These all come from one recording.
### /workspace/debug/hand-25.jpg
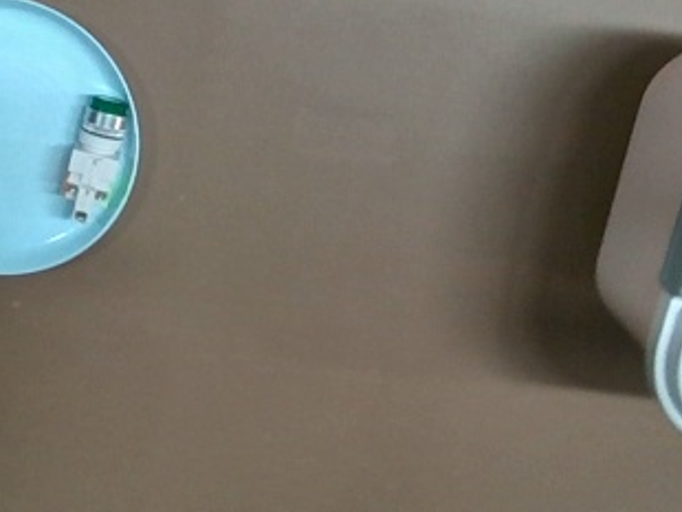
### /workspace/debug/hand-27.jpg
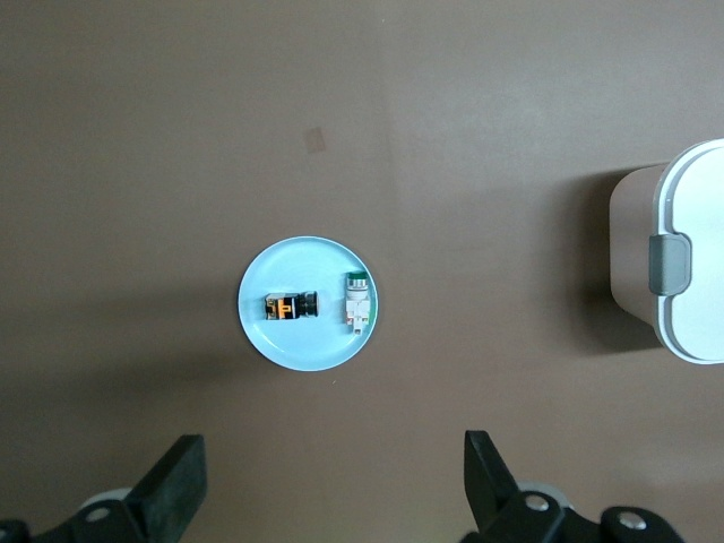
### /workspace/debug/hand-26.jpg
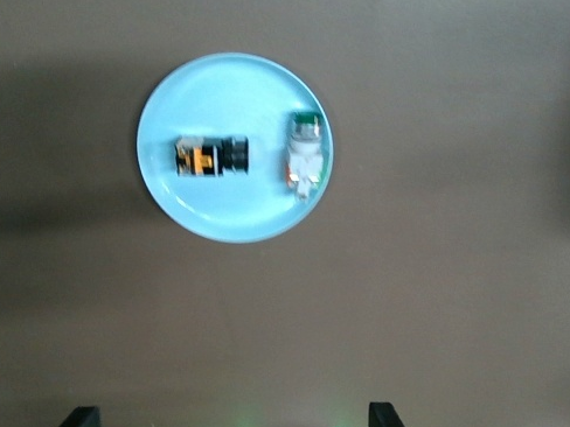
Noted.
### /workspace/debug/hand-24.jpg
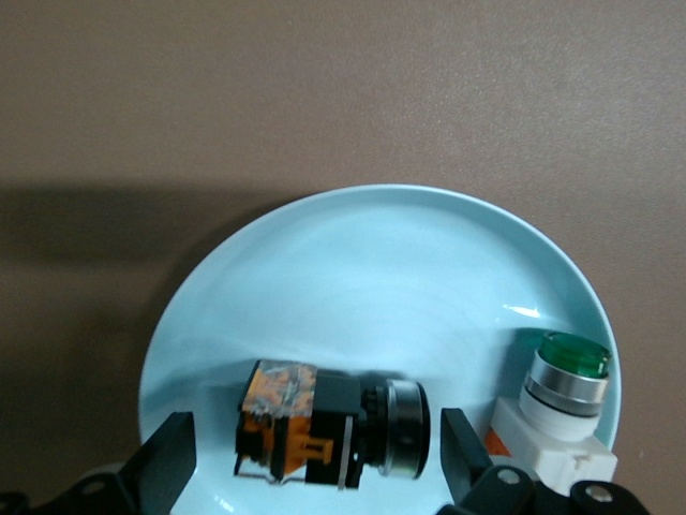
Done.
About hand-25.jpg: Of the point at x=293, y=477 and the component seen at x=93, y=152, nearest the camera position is the component seen at x=93, y=152.
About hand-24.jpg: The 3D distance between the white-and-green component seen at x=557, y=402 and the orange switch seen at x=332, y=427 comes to 3.2 inches.
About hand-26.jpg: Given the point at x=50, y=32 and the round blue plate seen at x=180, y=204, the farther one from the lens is the round blue plate seen at x=180, y=204.
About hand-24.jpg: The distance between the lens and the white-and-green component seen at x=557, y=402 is 5.9 inches.
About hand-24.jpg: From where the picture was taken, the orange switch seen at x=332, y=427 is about 5.5 inches away.
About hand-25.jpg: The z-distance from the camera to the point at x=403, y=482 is 26.4 inches.
